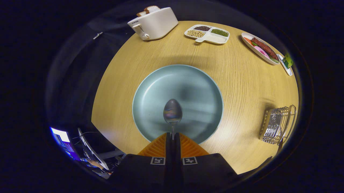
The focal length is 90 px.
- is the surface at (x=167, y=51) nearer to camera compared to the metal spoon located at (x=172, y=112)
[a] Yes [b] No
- b
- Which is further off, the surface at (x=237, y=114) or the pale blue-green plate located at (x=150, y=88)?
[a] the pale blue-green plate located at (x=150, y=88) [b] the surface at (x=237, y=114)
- a
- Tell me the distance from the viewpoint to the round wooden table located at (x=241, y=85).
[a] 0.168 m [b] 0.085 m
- a
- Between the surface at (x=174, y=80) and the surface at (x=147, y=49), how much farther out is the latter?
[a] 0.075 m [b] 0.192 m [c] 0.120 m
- a
